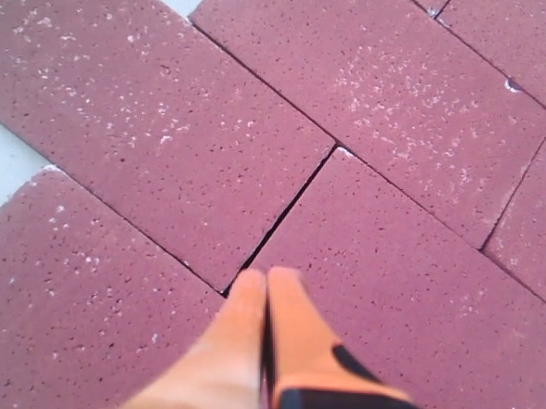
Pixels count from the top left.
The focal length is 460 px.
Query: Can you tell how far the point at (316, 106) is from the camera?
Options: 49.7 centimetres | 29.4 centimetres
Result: 29.4 centimetres
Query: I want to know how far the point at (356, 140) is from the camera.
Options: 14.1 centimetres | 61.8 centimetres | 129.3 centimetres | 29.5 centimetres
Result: 29.5 centimetres
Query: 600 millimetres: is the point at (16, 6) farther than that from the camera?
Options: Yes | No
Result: No
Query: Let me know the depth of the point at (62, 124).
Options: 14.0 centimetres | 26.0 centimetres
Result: 26.0 centimetres
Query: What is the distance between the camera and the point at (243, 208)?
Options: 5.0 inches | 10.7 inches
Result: 10.7 inches
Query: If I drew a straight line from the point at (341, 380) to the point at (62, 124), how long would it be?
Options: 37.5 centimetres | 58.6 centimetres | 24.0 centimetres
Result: 24.0 centimetres
